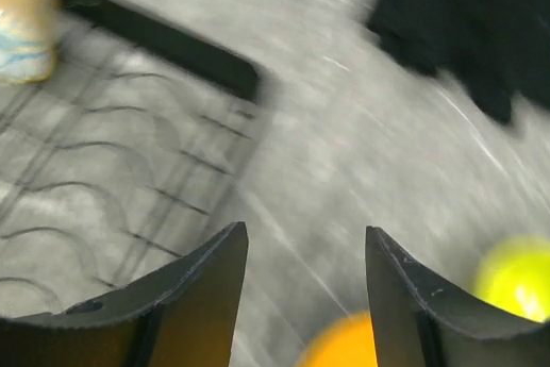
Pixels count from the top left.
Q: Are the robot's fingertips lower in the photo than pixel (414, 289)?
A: no
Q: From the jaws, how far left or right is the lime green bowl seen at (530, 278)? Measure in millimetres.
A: 174mm right
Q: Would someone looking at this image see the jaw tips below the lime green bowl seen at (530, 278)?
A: no
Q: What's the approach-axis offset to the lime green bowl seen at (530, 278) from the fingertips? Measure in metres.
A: 0.076m
